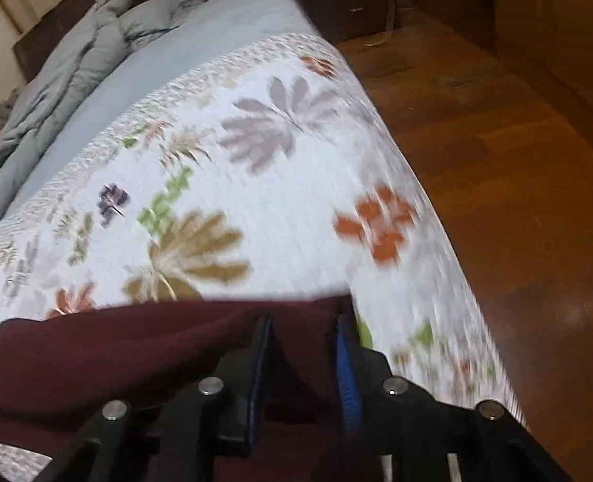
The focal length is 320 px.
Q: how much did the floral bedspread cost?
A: i can't tell its price from a photo.
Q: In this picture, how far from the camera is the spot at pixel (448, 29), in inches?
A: 51.1 in.
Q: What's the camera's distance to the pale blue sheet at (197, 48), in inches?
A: 31.4 in.
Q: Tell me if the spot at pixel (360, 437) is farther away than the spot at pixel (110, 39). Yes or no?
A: No.
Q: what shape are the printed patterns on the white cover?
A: they're shaped like flowers and leaves.
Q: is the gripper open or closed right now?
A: it's open, with a gap between its two fingers.
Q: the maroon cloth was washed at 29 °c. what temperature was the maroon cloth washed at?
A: it was washed at 29 °c.
